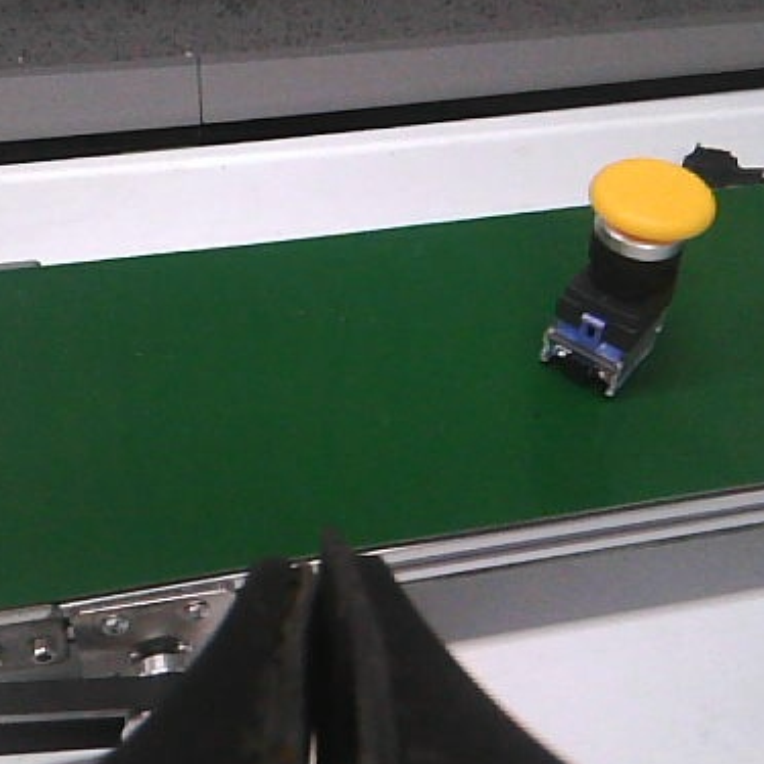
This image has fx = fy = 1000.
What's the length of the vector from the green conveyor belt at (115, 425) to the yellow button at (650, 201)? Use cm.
18.5 cm
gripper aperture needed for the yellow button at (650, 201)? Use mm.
36 mm
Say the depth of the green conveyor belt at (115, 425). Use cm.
33.9 cm
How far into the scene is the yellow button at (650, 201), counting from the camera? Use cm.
29.8 cm
